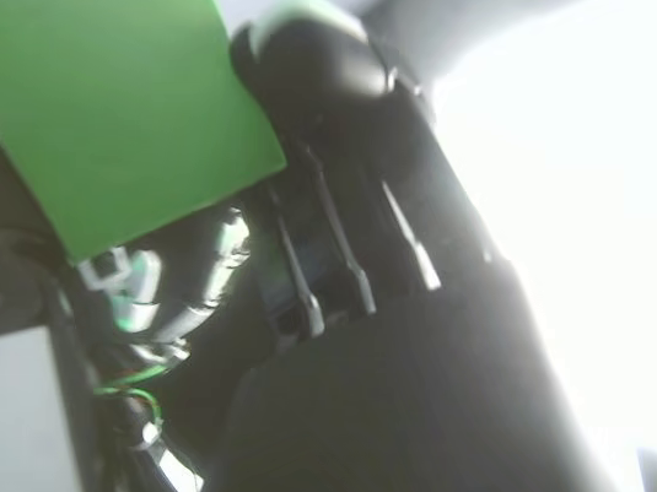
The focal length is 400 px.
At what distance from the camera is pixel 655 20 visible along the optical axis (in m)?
0.324

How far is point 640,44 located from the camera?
33.9 centimetres

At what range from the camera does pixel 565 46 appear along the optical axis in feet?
1.253

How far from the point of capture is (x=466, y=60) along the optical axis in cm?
46.7

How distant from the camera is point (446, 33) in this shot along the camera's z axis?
18.27 inches

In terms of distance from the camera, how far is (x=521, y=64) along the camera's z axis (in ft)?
1.387

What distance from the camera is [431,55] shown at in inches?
19.58

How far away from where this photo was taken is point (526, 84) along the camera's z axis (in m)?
0.430

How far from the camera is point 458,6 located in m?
0.435
